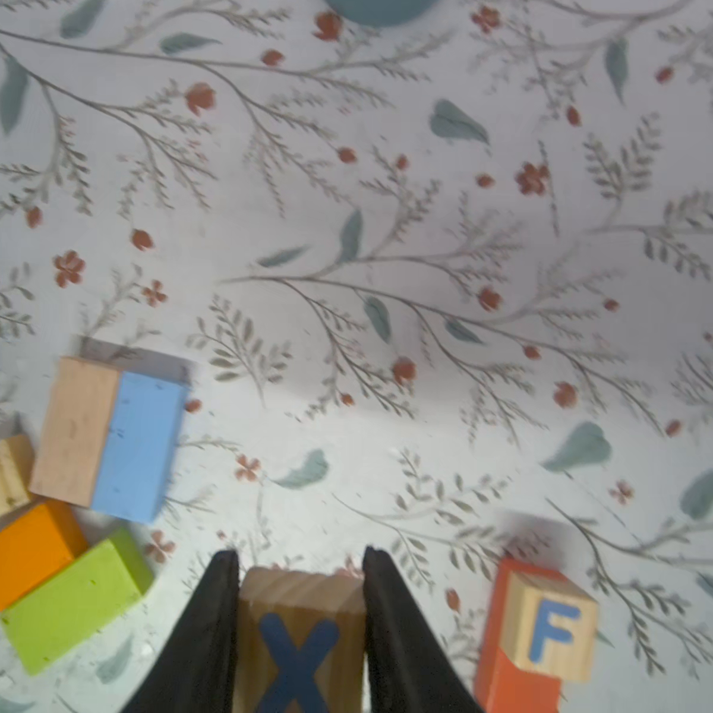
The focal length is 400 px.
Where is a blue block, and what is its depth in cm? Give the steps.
Pixel: (133, 473)
Endpoints: (106, 440), (172, 456)
Apparent size = sqrt((172 - 106)**2 + (456 - 440)**2) = 68 px
Real size ~ 3.1 cm
Depth = focal length * real size / apparent size = 400 * 3.1 / 68 = 18.2 cm
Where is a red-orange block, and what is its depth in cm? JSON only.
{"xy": [38, 545], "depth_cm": 18.0}
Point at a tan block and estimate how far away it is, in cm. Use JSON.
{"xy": [565, 657], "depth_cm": 15.7}
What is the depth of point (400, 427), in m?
0.19
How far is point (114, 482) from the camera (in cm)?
18.0
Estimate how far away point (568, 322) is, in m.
0.19
